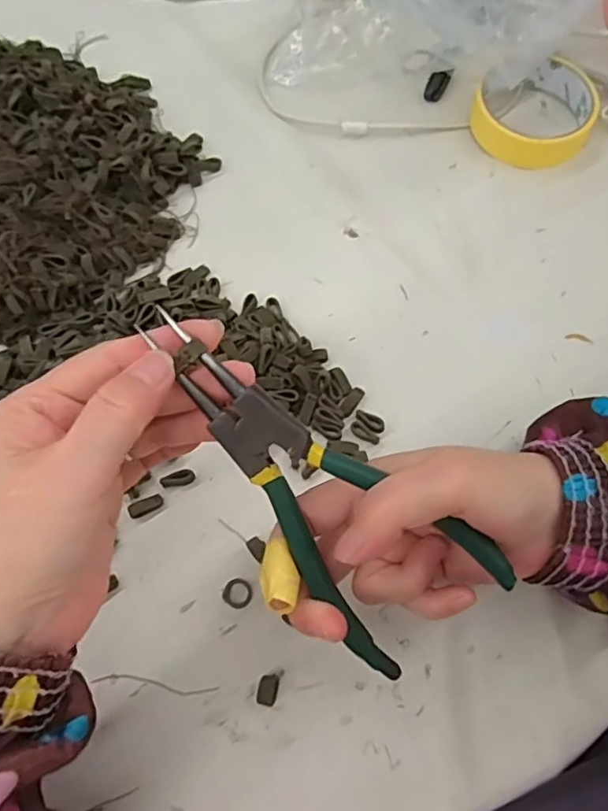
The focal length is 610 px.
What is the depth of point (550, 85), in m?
0.42
